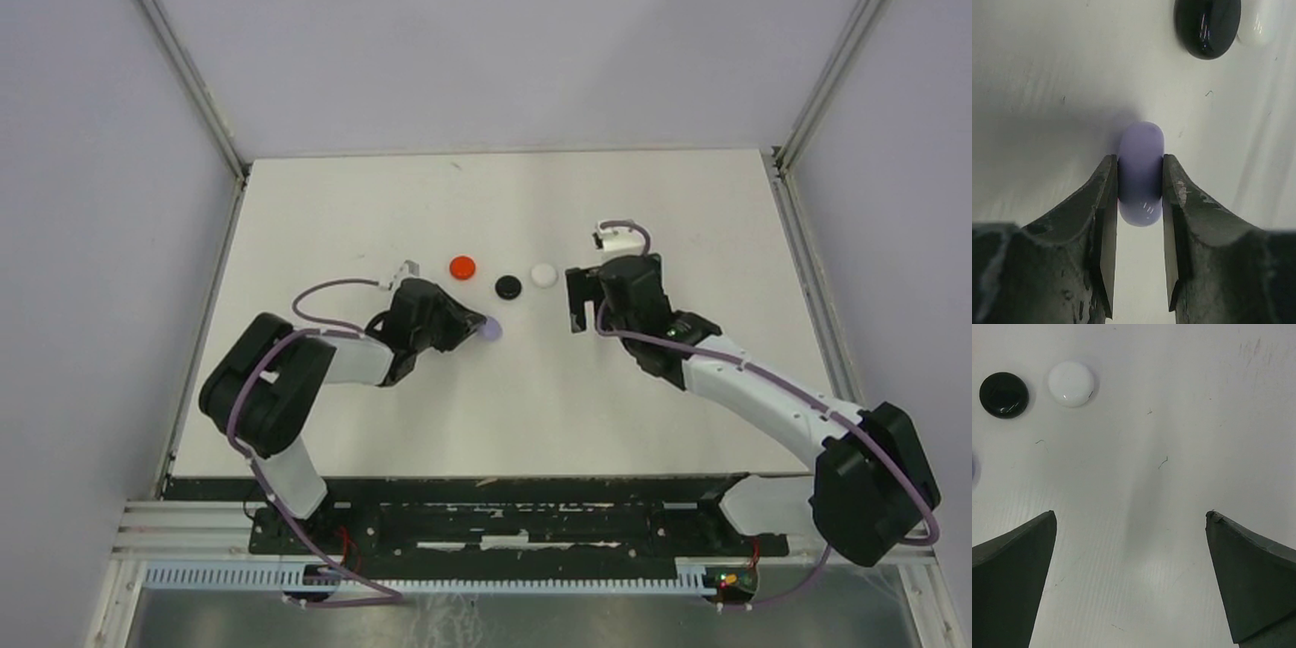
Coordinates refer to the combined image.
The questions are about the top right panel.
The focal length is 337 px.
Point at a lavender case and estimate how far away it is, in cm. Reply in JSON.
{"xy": [1141, 138], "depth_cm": 14.6}
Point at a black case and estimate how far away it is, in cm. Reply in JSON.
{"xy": [1208, 14], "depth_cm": 17.4}
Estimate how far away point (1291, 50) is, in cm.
34.8
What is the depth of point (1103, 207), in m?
0.091
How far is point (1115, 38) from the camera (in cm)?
15.2
